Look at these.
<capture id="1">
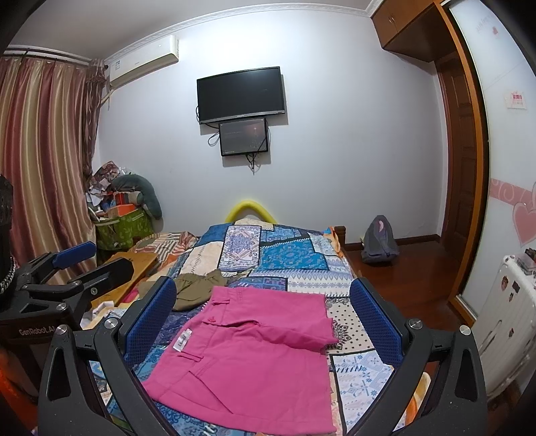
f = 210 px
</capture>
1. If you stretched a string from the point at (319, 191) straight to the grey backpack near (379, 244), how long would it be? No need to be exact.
2 feet
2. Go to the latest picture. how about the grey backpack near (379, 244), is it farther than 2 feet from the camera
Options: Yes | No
Yes
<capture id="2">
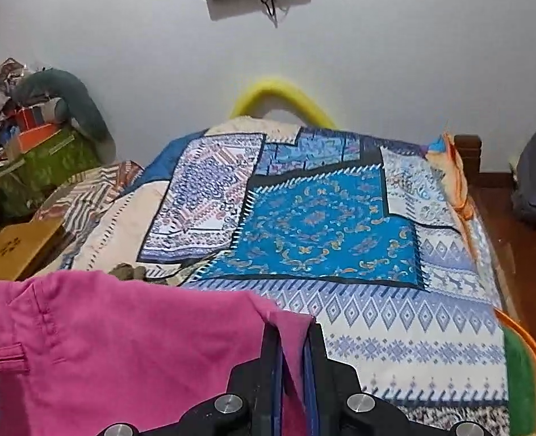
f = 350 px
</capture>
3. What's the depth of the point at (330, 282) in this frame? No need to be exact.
1 foot
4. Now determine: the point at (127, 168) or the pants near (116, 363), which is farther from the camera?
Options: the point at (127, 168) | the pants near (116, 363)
the point at (127, 168)
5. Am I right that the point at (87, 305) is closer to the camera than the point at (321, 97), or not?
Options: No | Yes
Yes
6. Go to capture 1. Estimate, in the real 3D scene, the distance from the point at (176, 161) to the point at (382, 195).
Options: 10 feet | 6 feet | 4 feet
6 feet
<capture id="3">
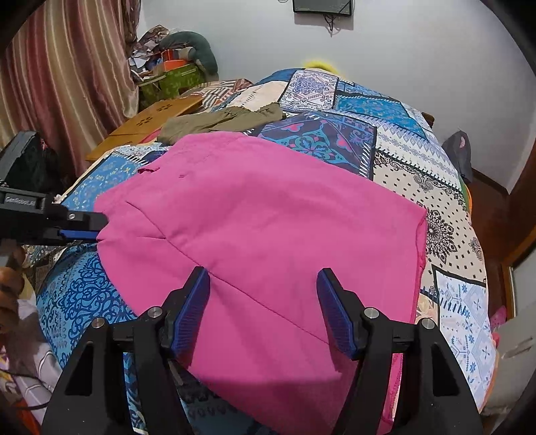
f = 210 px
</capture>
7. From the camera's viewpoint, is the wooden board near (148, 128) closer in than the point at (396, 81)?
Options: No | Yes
Yes
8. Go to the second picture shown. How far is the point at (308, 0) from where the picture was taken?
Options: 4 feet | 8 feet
4 feet
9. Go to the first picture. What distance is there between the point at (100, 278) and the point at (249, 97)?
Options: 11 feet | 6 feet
6 feet
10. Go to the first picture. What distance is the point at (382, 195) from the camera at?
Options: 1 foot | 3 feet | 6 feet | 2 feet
6 feet
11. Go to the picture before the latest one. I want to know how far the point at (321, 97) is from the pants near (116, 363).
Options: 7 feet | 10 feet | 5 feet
5 feet
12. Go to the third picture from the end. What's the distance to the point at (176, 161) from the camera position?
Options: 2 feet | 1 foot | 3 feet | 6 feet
6 feet
